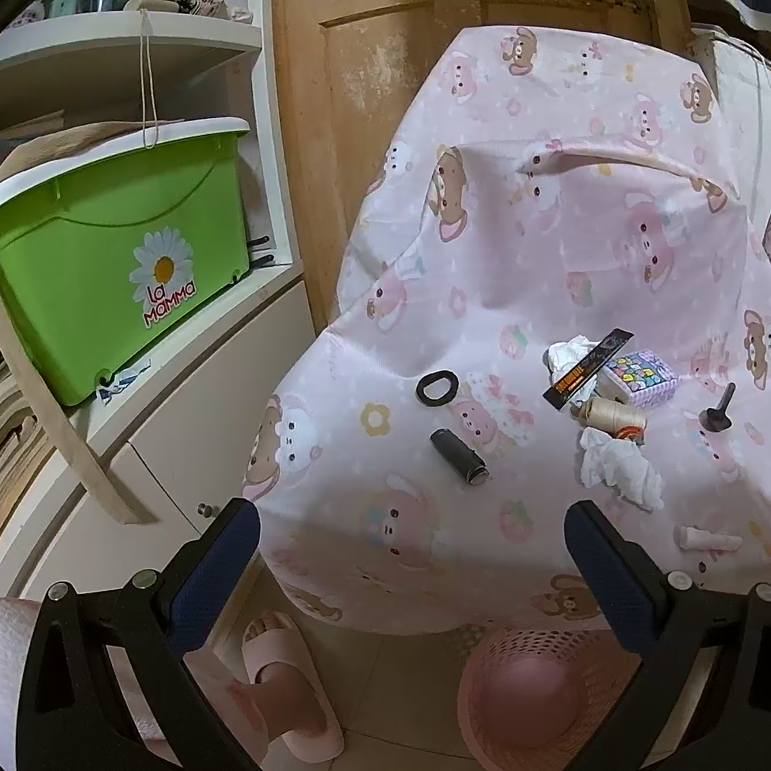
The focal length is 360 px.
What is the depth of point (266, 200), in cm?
54.3
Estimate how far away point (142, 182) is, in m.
0.284
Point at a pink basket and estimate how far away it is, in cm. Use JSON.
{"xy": [536, 694], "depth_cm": 39.6}
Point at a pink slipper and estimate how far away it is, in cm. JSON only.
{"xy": [286, 646], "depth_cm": 44.5}
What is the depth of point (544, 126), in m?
0.369
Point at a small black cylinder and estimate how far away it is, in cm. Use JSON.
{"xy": [460, 456], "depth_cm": 24.2}
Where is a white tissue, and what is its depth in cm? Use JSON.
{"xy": [615, 461], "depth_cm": 21.4}
